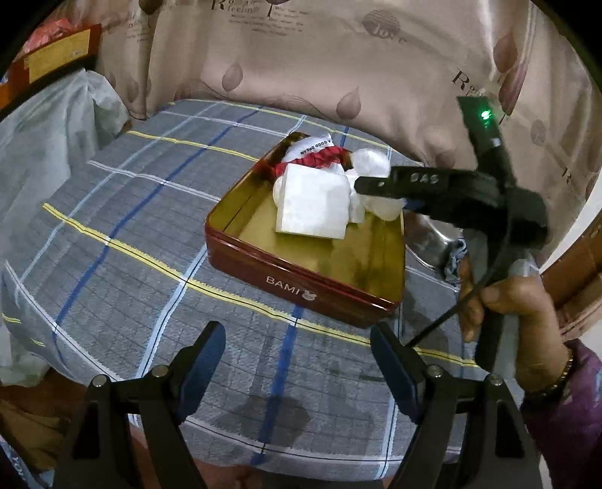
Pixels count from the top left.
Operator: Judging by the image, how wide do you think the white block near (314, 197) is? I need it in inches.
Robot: Best guess: 2.9 in.
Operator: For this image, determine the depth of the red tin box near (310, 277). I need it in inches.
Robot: I'd say 6.9 in.
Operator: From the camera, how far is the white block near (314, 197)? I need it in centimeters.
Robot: Maybe 22.3 cm.
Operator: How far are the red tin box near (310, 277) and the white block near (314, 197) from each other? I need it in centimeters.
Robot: Roughly 9.0 cm.
